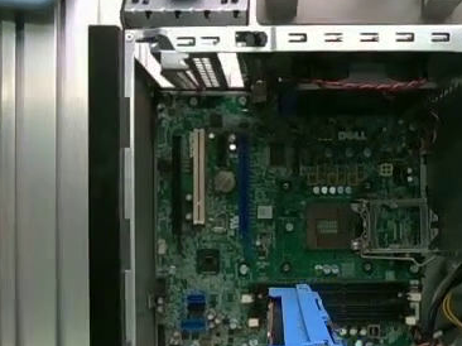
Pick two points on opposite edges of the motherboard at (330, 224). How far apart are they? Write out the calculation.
Actual size ≈ 24.8 cm
Endpoints: (157, 224), (432, 224)
Size in the image = 432 - 157 = 275 px
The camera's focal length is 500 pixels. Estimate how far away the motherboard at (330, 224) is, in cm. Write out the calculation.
Depth = focal length · actual size / size in the image = 500 · 24.8 / 275 = 45.1 cm
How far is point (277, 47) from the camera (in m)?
0.306
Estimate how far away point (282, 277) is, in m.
0.461
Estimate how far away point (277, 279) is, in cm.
46.0
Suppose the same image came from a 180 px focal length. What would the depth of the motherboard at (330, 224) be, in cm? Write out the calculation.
Depth = focal length · actual size / size in the image = 180 · 24.8 / 275 = 16.2 cm
